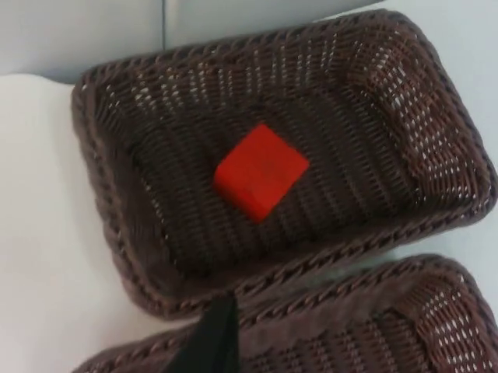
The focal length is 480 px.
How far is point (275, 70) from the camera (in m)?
0.398
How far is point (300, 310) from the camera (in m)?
0.319
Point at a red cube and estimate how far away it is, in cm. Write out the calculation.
Position in the image: (261, 171)
Endpoints: (232, 202), (284, 141)
Size in pixels = √((284 − 232)² + (202 − 141)²) = 80 px
Physical size ≈ 6.0 cm
Distance from the camera = focal length × physical size / size in pixels = 480 × 6.0 / 80 = 36.0 cm
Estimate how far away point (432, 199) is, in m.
0.404
